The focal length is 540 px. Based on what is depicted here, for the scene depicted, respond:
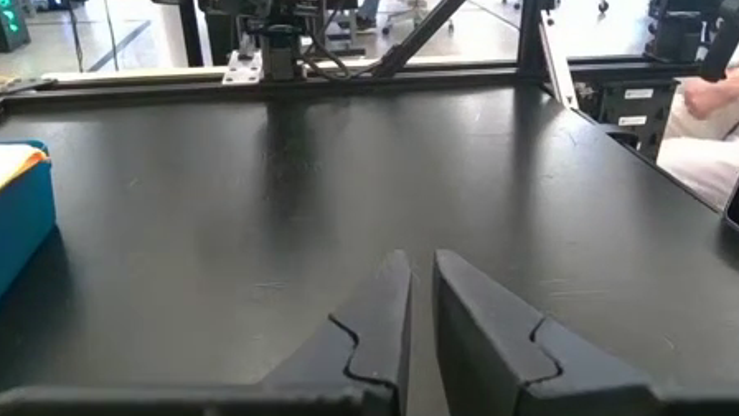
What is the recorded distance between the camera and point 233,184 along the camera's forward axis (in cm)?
51.5

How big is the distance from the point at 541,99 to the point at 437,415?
539mm

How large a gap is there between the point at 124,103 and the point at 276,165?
12.05 inches

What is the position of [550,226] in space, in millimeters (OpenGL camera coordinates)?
(151, -16, -446)

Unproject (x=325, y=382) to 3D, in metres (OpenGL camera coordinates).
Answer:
(-0.005, -0.019, -0.059)

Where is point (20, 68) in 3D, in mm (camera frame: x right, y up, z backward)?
(-2434, 973, -3657)

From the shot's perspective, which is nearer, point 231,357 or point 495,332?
point 495,332

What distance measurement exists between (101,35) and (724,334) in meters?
4.553

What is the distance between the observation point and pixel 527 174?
52.8 centimetres

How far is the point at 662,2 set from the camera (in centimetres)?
77.0

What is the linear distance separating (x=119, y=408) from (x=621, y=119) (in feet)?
2.948

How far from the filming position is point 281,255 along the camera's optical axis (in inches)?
16.32

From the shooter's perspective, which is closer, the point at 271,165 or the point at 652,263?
the point at 652,263

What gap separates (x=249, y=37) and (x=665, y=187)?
0.586 meters

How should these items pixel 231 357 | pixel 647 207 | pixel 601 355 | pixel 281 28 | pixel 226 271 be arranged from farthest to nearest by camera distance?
pixel 281 28 > pixel 647 207 > pixel 226 271 > pixel 231 357 > pixel 601 355

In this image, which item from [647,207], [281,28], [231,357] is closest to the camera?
[231,357]

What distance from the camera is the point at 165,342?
1.099 feet

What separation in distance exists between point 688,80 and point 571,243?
59.2 centimetres

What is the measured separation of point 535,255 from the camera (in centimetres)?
41.2

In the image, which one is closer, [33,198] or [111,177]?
[33,198]

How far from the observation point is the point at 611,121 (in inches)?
32.33

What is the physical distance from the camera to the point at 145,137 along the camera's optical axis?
2.013 feet

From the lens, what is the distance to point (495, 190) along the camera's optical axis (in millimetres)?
501
